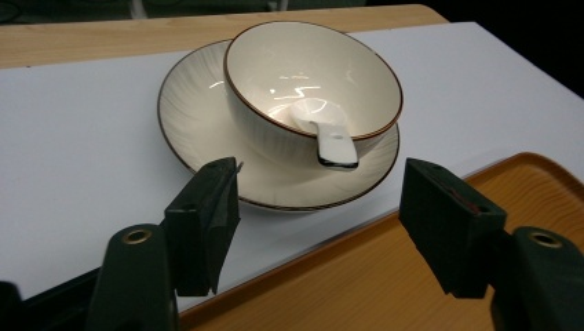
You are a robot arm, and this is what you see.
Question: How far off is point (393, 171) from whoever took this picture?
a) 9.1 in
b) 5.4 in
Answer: a

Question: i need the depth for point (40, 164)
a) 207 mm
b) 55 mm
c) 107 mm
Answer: a

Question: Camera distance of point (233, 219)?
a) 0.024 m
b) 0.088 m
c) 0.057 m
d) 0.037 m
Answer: b

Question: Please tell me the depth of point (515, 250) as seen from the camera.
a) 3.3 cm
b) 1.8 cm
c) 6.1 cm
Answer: c

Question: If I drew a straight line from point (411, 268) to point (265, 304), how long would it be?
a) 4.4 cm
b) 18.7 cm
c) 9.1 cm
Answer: c

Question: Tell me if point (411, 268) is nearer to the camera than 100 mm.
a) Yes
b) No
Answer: b

